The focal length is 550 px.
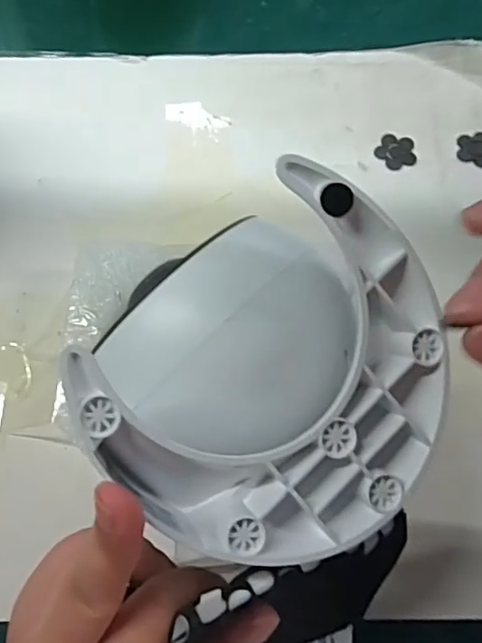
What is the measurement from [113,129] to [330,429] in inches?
10.37

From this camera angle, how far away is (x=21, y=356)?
290mm

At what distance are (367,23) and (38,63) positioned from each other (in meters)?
0.249

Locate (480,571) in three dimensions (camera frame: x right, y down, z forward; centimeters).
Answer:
(10.8, 11.4, 28.4)

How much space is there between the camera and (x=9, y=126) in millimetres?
344

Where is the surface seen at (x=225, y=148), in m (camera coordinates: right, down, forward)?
(-0.012, -0.115, 0.356)

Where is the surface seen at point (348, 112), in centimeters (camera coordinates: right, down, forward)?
(7.1, -14.3, 37.5)

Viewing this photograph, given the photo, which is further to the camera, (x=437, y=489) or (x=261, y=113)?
(x=261, y=113)

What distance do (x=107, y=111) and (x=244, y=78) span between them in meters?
0.101

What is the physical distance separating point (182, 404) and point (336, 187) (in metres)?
0.085

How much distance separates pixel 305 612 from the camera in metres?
0.250

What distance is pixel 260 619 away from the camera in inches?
7.66

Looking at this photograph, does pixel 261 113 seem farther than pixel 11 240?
Yes

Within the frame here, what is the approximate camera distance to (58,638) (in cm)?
17.0

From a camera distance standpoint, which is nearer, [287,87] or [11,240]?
[11,240]

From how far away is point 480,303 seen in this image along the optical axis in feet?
0.507

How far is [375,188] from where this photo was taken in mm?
357

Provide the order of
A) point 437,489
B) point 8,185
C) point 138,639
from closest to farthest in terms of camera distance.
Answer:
point 138,639, point 437,489, point 8,185

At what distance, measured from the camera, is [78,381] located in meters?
0.152

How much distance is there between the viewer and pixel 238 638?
7.60 inches

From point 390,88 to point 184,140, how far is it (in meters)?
0.148

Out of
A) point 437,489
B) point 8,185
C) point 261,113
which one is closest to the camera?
point 437,489

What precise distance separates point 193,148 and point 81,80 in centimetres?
9.7
